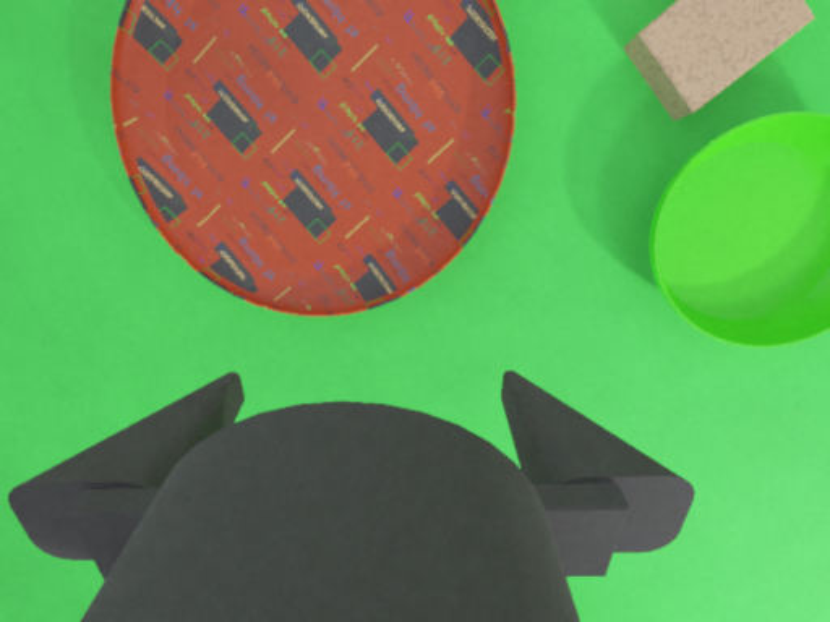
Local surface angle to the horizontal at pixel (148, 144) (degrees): 26°
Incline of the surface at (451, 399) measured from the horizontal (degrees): 0°
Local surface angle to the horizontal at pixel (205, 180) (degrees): 0°
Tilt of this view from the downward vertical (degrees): 14°
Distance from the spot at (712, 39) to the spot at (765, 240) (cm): 9.3 cm
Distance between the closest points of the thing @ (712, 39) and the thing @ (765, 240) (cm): 1.4 cm
